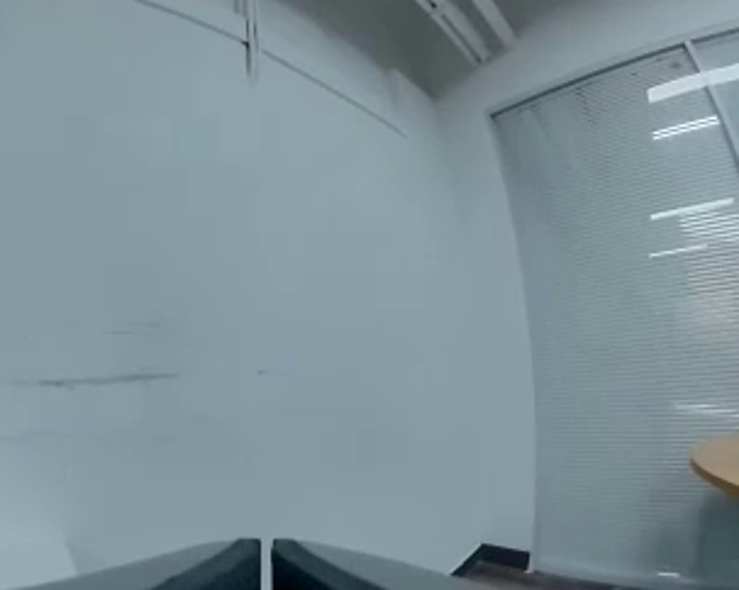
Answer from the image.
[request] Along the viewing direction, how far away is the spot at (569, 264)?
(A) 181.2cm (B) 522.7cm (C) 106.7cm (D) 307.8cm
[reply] (A)
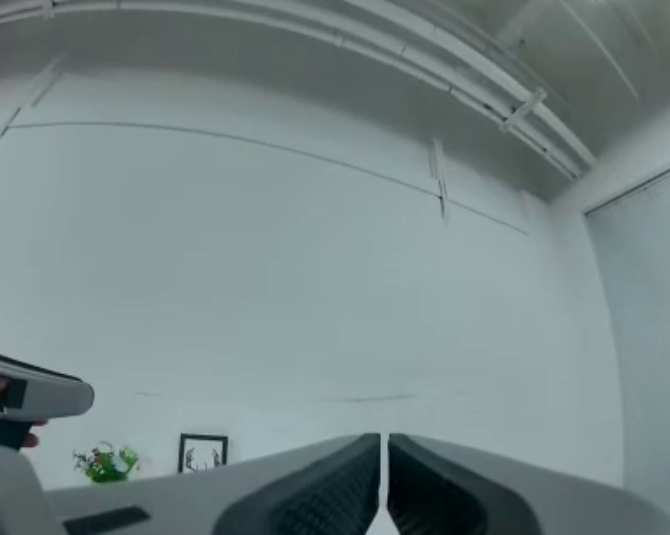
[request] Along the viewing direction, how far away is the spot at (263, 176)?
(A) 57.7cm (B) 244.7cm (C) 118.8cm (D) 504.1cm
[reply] (C)
